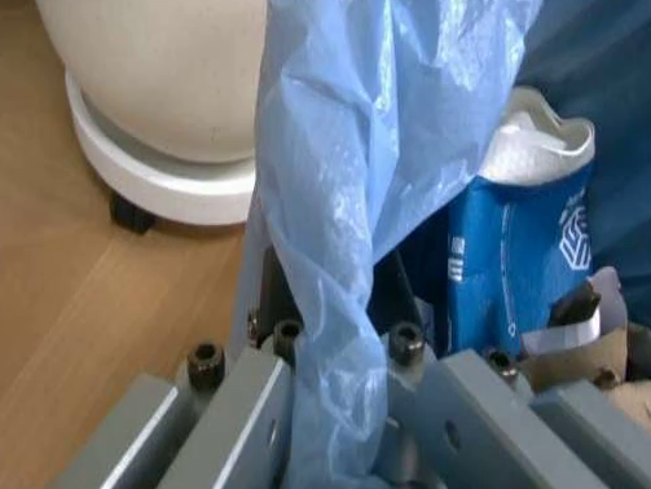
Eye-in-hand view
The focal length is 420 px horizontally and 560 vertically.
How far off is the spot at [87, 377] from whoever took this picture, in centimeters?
46.5 centimeters.
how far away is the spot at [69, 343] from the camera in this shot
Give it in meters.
0.476 meters.
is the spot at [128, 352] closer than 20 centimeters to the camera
No.
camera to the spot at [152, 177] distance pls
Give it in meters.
0.472 meters.
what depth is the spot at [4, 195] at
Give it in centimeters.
53.9 centimeters.
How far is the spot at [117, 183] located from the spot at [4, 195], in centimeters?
19.6 centimeters.
